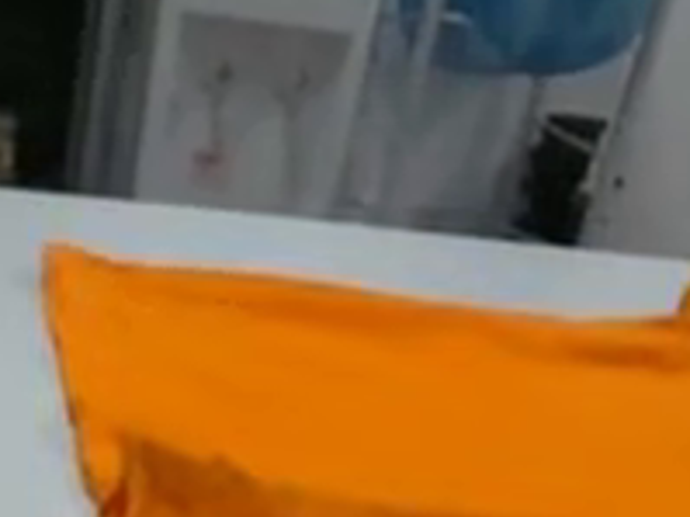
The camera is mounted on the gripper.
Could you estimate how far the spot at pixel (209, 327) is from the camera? Approx. 45.2 centimeters
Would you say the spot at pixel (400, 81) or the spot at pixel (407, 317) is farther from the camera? The spot at pixel (400, 81)
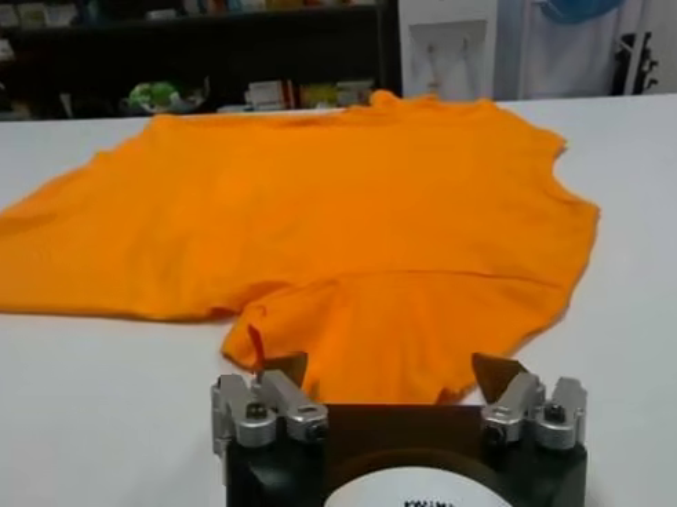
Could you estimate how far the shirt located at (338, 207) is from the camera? Approx. 39.3 centimeters
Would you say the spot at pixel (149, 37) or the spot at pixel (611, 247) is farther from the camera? The spot at pixel (149, 37)
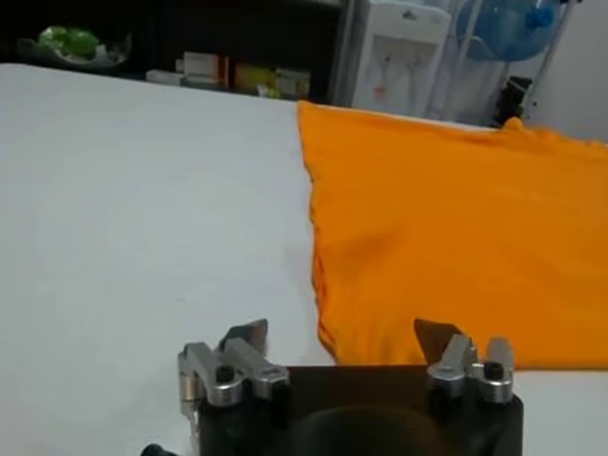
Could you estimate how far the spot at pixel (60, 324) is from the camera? Approx. 23.2 centimeters
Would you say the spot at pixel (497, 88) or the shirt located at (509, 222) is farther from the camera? The spot at pixel (497, 88)
